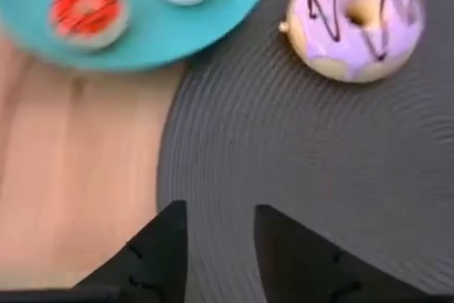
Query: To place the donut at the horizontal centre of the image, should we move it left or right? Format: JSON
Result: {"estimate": "left"}
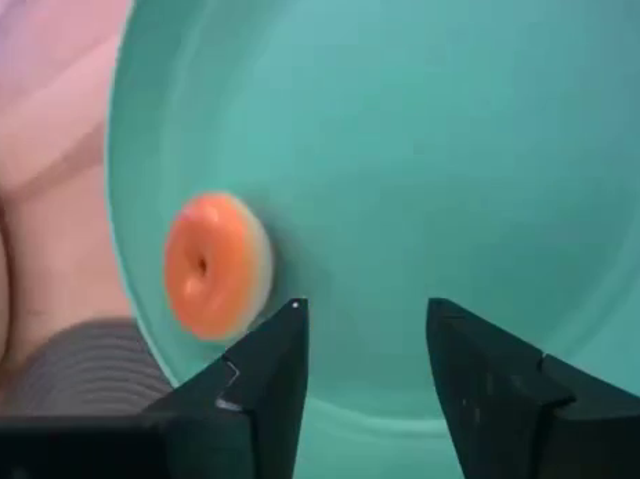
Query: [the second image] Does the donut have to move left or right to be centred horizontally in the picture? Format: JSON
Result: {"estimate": "right"}
